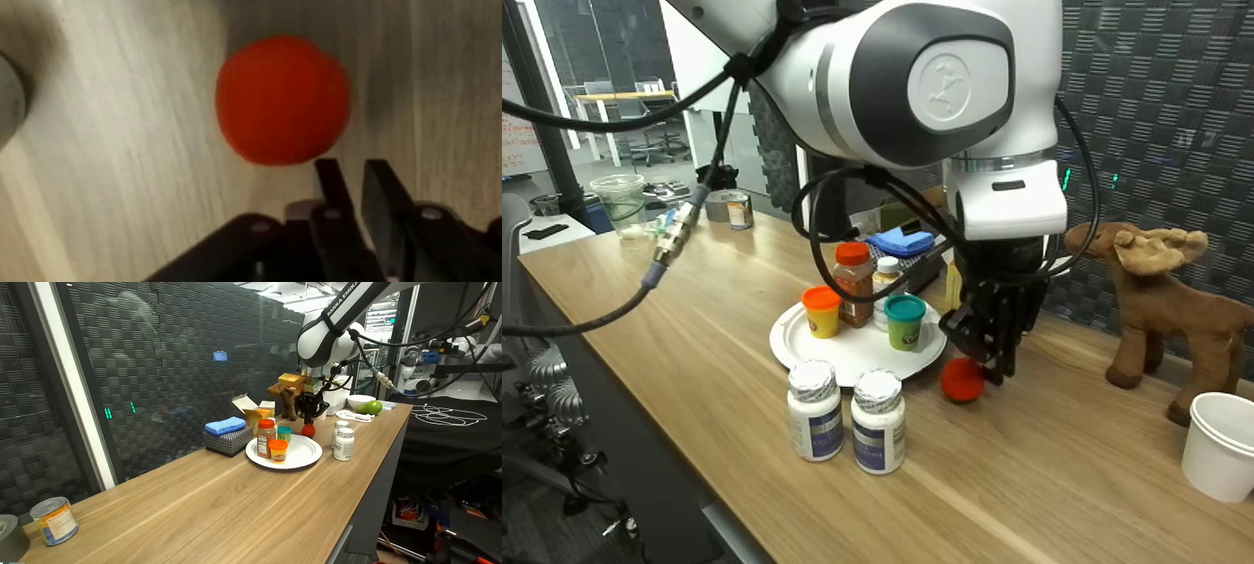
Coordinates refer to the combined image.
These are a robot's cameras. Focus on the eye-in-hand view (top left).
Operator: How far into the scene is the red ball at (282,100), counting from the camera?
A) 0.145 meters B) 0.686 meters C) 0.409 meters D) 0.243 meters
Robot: A
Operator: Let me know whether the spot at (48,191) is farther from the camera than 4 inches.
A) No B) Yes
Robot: B
